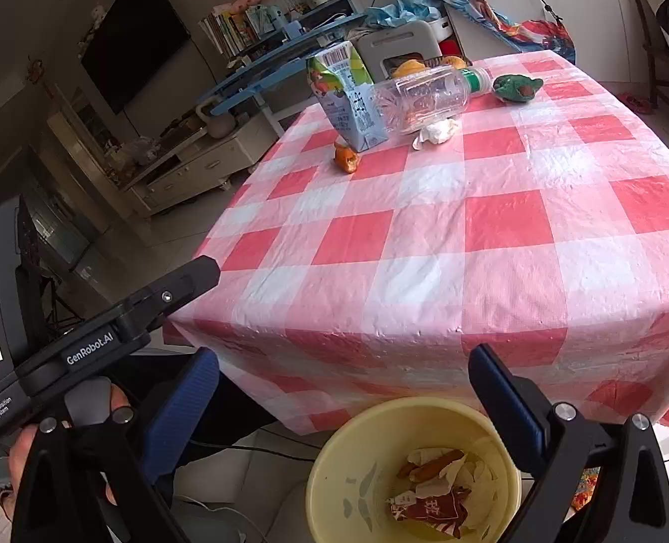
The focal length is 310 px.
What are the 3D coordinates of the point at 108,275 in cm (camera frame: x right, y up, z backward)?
(-202.1, -4.8, -221.6)

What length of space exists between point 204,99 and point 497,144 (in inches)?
54.39

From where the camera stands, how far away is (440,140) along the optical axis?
25.7cm

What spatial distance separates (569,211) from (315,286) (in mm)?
178

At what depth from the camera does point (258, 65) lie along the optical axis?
0.999 meters

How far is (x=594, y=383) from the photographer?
163 millimetres

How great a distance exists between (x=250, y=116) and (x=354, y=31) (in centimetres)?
77.0

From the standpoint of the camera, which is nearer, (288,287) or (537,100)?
(288,287)

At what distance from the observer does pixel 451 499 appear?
1.130 ft

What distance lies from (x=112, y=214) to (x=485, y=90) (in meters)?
4.497

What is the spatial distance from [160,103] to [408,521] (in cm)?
263.0

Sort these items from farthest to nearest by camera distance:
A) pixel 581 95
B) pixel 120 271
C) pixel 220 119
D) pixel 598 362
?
1. pixel 120 271
2. pixel 220 119
3. pixel 581 95
4. pixel 598 362

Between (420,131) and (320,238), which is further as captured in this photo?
(420,131)

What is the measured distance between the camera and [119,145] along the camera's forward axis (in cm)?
225.3

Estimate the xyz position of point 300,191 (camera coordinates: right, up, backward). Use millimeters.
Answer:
(-38, 87, -327)

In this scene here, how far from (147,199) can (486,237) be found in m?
2.705

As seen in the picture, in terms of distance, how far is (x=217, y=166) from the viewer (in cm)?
165.6

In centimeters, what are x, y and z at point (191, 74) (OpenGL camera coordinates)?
(-95.6, 128.6, -156.2)

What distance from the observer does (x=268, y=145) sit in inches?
64.16

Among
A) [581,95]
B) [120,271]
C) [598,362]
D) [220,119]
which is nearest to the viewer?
[598,362]

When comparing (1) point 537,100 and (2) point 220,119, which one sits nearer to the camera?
(1) point 537,100

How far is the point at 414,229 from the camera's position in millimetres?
206

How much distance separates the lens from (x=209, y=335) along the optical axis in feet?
0.876
